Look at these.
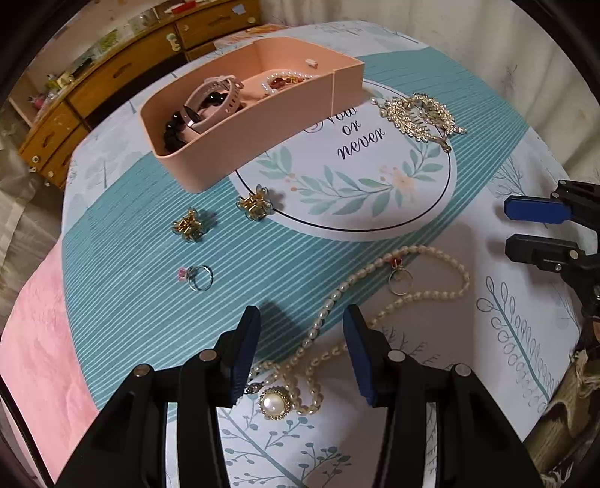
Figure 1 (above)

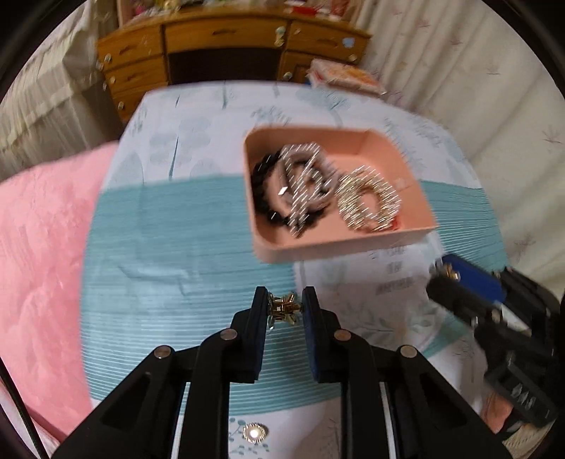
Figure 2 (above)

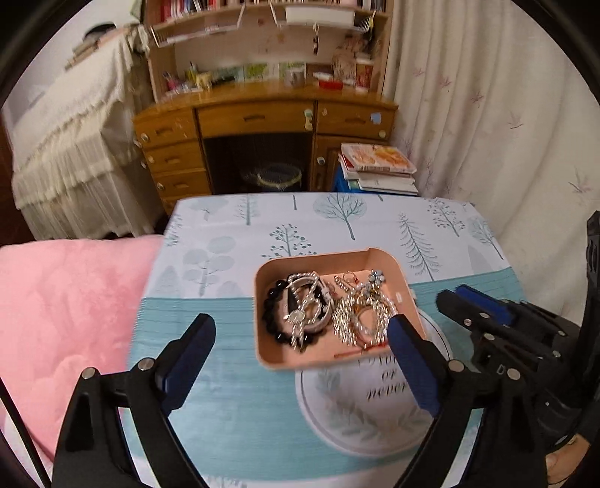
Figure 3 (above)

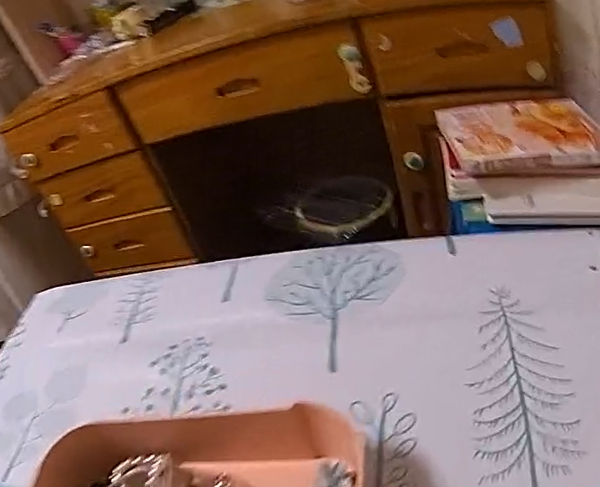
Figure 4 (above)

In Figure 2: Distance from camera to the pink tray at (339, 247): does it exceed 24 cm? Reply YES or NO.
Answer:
NO
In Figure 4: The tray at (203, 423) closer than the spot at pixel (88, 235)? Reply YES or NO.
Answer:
YES
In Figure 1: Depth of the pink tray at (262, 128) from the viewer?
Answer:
It's about 14.6 cm away.
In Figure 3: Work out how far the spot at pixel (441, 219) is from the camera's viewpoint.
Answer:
Roughly 39.9 cm.
